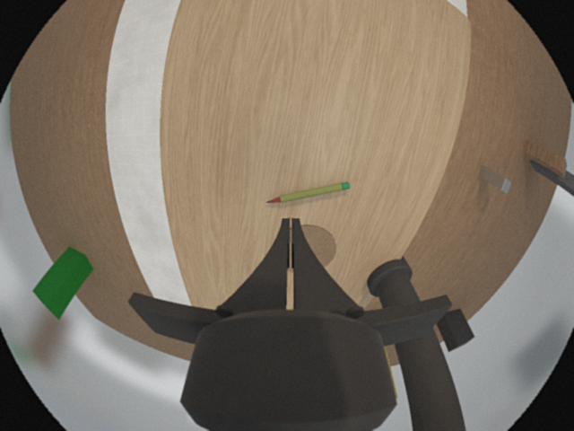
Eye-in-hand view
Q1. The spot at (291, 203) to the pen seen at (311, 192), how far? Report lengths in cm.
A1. 3.2 cm.

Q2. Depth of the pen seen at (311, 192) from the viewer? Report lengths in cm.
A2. 22.2 cm.

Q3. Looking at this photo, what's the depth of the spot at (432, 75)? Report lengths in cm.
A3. 14.3 cm.

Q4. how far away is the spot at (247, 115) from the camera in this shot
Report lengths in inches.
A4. 7.3 in.

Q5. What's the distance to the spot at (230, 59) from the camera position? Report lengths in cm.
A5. 15.0 cm.

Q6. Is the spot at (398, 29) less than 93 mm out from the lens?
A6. No.

